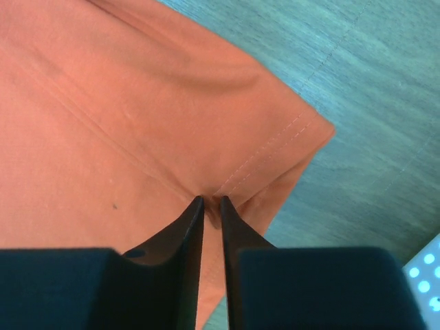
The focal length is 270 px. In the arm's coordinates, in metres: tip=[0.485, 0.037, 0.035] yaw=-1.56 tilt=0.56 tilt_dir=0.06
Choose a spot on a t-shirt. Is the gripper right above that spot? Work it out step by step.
T-shirt: at (124, 111)
Spot straight below the gripper: (212, 199)
Error right in the image ≈ -0.044 m
Error up in the image ≈ 0.049 m
Image right, in the arm's axes = (cos(yaw), sin(yaw)) = (cos(-1.56), sin(-1.56)) = (0.011, -1.000)
Image up, in the arm's axes = (-sin(yaw), cos(yaw)) = (1.000, 0.011)
Move = error right × image right + error up × image up = -0.044 × (0.011, -1.000) + 0.049 × (1.000, 0.011) = (0.049, 0.045) m
Target = tip + move = (0.485, 0.037) + (0.049, 0.045) = (0.534, 0.082) m
Length of the move = √(0.049² + 0.045²) = 0.067 m
Lined up (within 0.02 m)? 0.067 ≥ 0.02, so no
